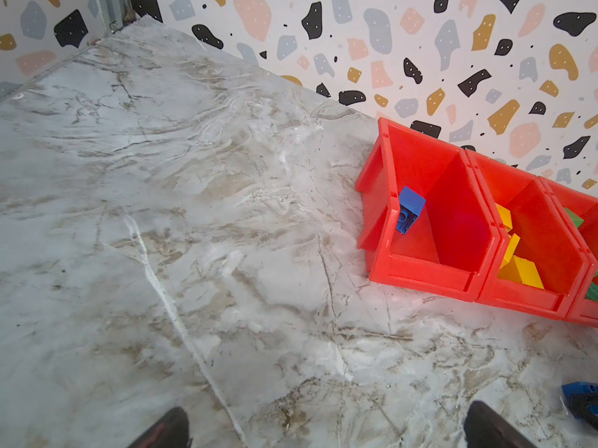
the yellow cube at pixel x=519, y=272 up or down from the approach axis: down
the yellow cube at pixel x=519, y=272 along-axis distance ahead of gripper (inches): 9.0
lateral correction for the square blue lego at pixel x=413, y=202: right
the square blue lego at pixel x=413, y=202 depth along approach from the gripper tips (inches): 10.4
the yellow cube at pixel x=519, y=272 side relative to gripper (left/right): right
